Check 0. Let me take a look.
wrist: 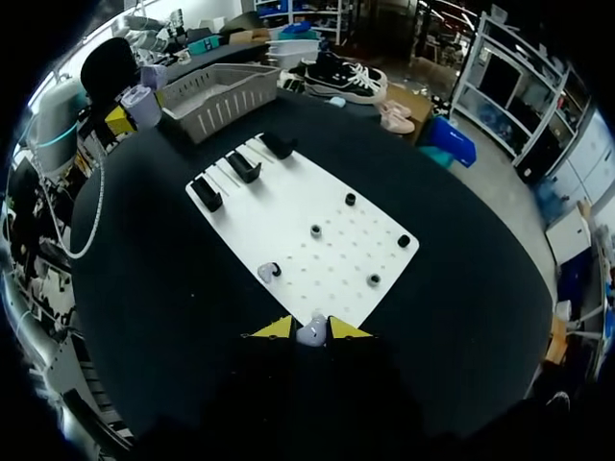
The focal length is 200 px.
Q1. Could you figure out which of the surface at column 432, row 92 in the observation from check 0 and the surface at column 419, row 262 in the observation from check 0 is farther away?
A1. The surface at column 432, row 92 in the observation from check 0.

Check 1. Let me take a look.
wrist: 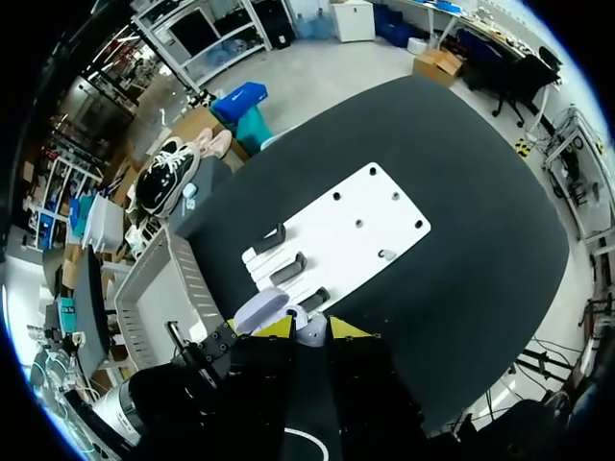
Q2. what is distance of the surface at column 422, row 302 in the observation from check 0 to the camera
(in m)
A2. 0.196 m.

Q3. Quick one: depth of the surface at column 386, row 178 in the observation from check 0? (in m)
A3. 0.270 m.

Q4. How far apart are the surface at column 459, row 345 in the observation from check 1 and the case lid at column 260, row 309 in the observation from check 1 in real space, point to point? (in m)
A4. 0.340 m.

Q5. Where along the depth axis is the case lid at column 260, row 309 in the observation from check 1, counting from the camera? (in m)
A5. 0.131 m.

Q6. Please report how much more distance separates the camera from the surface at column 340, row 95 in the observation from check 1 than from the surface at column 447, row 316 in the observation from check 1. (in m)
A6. 1.078 m.

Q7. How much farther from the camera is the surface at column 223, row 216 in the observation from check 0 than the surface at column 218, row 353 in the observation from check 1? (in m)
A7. 0.094 m.

